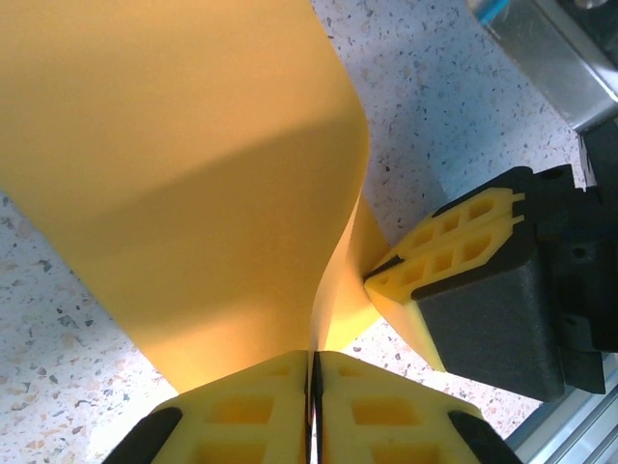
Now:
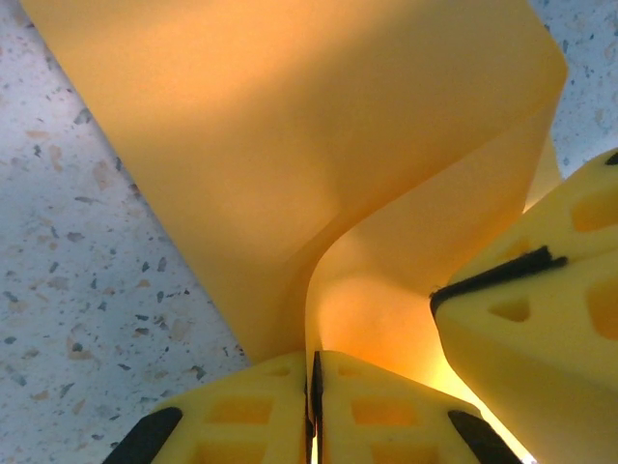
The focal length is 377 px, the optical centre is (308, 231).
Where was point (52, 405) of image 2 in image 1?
out of view
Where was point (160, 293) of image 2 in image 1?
[6, 198]
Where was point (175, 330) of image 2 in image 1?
[21, 229]
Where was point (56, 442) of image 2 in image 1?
out of view
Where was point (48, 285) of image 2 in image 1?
out of view
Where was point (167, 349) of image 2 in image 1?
[15, 245]
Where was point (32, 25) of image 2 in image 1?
out of view
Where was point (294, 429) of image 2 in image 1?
on the gripper
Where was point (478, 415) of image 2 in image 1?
on the gripper
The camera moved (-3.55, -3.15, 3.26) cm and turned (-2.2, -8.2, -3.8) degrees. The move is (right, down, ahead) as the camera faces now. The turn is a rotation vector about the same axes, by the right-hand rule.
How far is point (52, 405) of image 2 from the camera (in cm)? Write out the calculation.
Match in image 1: out of view, so can't triangulate
Depth by eye ≈ 7.8 cm
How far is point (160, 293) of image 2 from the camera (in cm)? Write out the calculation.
Match in image 1: (6, 198)
Lens distortion: small
With the camera's turn undone = (6, 198) rotated by (2.2, 8.2, 3.8) degrees = (88, 171)
Parallax in y = 171 - 293 = -122 px
Pixels from centre = 171 - 231 = -60 px
Depth = (focal length * move down - pixels from centre * move ahead) / parallax = (377 * (-3.15) - (-60) * 3.26) / (-122) = (-1187.55 - (-195.6)) / (-122) = -991.95 / (-122) = 8.1 cm
